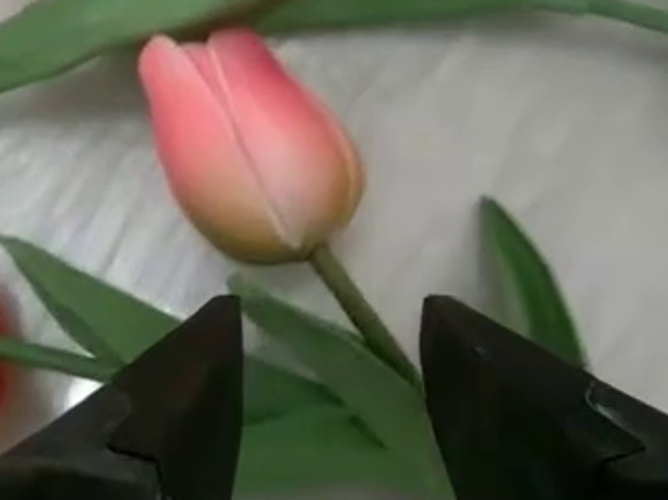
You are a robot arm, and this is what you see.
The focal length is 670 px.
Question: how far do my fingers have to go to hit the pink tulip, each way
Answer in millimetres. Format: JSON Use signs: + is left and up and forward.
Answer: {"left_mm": 14, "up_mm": 28, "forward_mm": 13}

